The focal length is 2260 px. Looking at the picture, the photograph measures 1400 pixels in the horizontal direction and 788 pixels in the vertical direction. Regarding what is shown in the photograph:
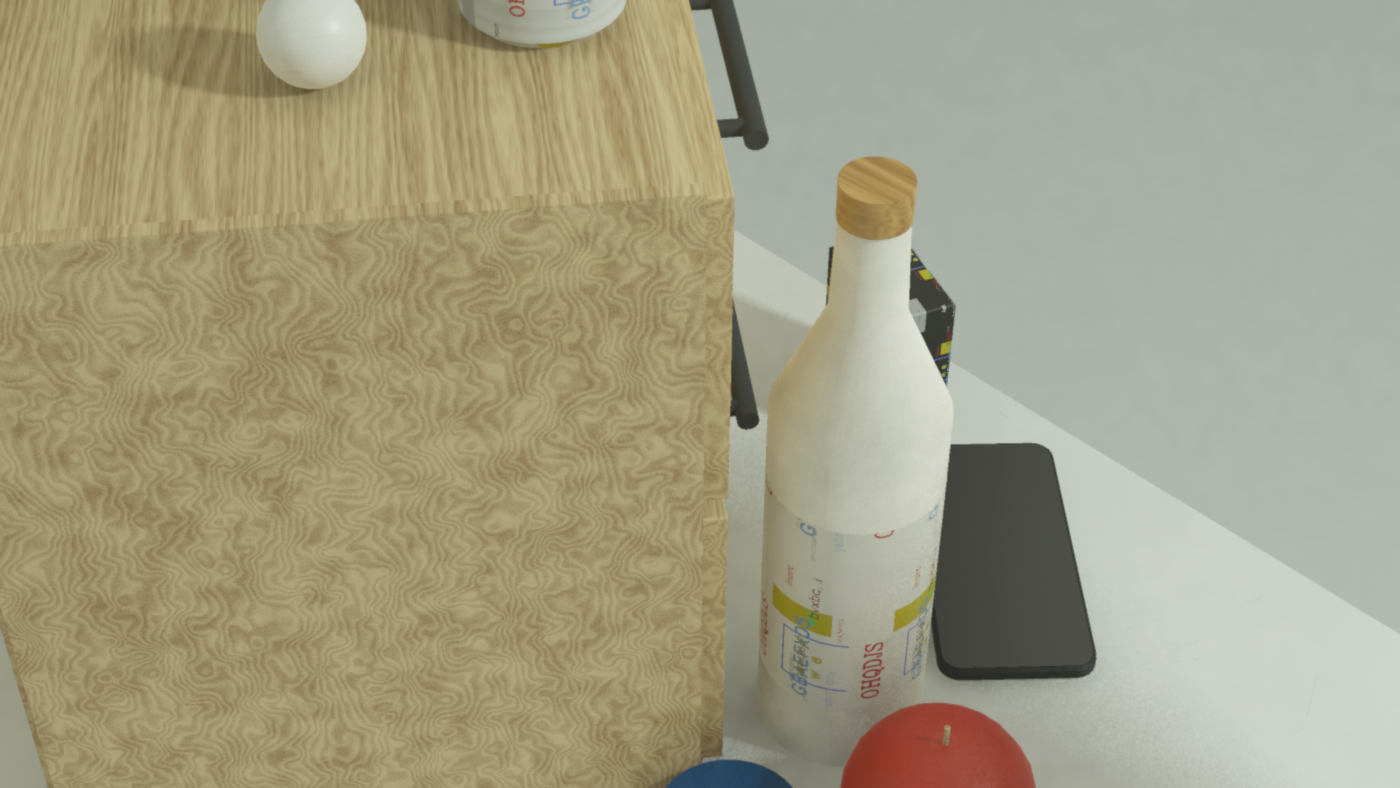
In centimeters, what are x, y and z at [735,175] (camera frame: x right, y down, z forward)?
(3.9, -23.7, 245.7)

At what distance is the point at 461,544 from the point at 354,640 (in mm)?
68

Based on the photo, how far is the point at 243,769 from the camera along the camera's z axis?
963 millimetres

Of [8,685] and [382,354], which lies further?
[8,685]

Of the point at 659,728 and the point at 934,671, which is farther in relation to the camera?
the point at 934,671

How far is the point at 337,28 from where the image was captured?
2.666 feet

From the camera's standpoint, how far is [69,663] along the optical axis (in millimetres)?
906

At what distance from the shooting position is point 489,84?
2.758 feet

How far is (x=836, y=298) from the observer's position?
87.8cm

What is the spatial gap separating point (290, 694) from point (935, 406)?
29.1 cm

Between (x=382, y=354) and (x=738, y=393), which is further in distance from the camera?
(x=738, y=393)

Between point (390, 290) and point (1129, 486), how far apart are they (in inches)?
19.45

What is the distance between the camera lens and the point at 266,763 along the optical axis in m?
0.963

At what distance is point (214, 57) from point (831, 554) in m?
0.316

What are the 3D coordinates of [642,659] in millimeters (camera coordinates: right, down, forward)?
(-24, 111, 949)

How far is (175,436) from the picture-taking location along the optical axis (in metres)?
0.833

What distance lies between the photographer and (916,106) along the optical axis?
8.388ft
